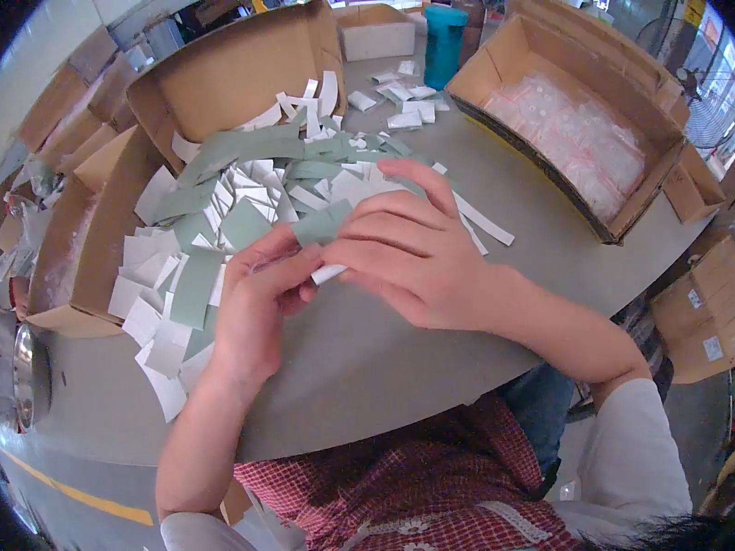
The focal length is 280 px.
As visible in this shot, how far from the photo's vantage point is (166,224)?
1.088 ft

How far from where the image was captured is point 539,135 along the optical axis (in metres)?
0.323

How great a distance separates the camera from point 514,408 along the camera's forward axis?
399mm

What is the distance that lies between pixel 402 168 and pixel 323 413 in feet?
0.752

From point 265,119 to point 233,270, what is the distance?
345 millimetres

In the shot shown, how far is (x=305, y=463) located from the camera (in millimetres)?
377

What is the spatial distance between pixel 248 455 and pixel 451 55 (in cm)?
67.3

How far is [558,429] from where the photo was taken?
14.26 inches

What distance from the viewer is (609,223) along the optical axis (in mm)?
278

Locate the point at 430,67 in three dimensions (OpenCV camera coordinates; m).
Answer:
(0.113, -0.382, 0.403)

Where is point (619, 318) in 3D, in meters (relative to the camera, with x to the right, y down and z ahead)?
(0.339, 0.058, 0.262)

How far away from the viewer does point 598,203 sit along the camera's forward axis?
285 millimetres

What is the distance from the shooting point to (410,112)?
1.278ft

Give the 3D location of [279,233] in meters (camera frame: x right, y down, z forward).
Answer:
(-0.071, -0.034, 0.217)

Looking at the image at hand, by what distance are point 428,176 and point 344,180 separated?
174 millimetres

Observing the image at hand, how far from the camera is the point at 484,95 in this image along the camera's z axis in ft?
1.167
